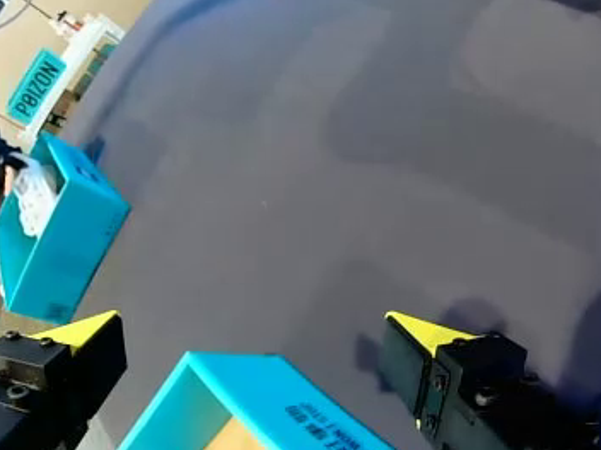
* **3D dist the point at (444, 282) to the point at (422, 276):** 24 millimeters
* **nearest pick (the point at (422, 276), the point at (135, 401)):** the point at (422, 276)
* **further back: the point at (533, 224) or the point at (366, 77):** the point at (366, 77)
* **sensor-to-point at (369, 24) distance:** 485 millimeters
* **deeper of the point at (444, 282) and the point at (359, 149):** the point at (359, 149)
